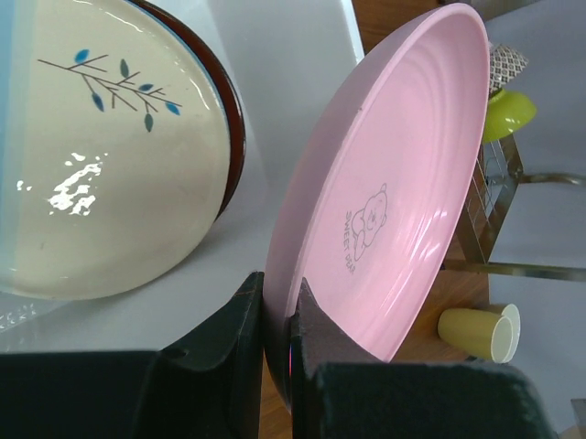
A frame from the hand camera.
> What's the distance from my viewpoint to the spot at (x=255, y=117)?
36.2 cm
> What's the distance from my viewpoint to the spot at (x=112, y=200)?
24.7 cm
> What's the distance from my viewpoint to the spot at (x=170, y=207)?
27.2 cm
> What's the distance from my viewpoint to the spot at (x=202, y=30)?
33.5 cm
> What's the distance from my viewpoint to the spot at (x=346, y=95)?
10.2 cm
